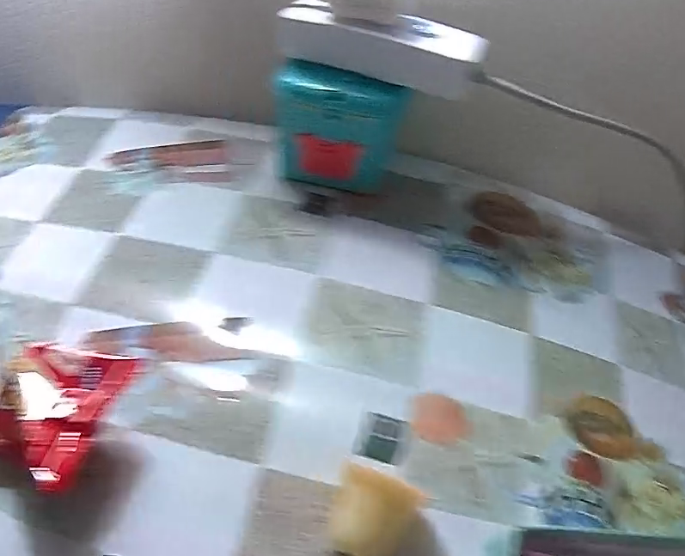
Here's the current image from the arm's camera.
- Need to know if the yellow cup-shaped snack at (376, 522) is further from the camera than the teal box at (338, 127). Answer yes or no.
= no
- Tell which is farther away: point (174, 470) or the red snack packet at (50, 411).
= point (174, 470)
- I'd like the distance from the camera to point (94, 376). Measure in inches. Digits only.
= 8.4
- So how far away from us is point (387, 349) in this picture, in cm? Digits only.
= 28.8
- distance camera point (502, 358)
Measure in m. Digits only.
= 0.297
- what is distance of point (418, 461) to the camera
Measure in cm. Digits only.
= 24.6
